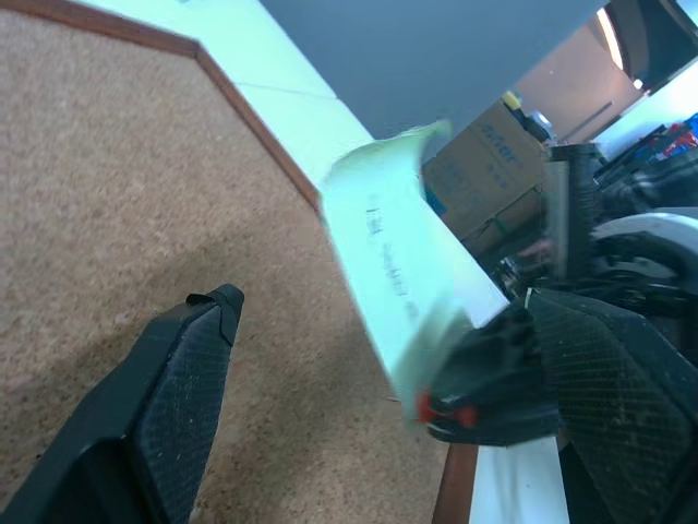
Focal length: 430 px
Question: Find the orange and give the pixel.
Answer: I'd need a view that shows the orange, and this one doesn't.

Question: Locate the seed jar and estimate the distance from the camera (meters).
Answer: I can't tell, because I don't see any seed jar.

Question: Is a green note in the frame? Answer yes or no.
Answer: Yes.

